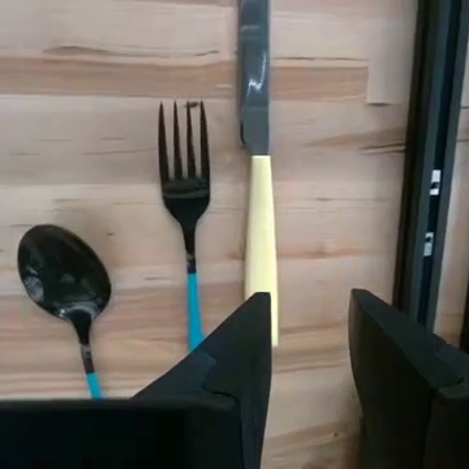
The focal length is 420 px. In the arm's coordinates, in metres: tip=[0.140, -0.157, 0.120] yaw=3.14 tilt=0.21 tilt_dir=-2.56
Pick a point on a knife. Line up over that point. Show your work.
Knife: pixel (257, 232)
Going straight down, the gripper lands at: (248, 215)
Gap right in the picture ≈ 0.005 m
Gap up in the picture ≈ -0.010 m
Picture right, in the arm's axes = (cos(yaw), sin(yaw)) = (cos(3.14), sin(3.14)) = (-1.000, 0.002)
Picture up, in the arm's axes = (-sin(yaw), cos(yaw)) = (-0.002, -1.000)
Move = gap right × picture right + gap up × picture up = 0.005 × (-1.000, 0.002) + (-0.010) × (-0.002, -1.000) = (-0.005, 0.010) m
Goal = tip + move = (0.140, -0.157) + (-0.005, 0.010) = (0.135, -0.147) m
Length of the move = √((-0.005)² + 0.010²) = 0.011 m
Lined up to begin with (within 0.02 m)? 0.011 < 0.02, so yes
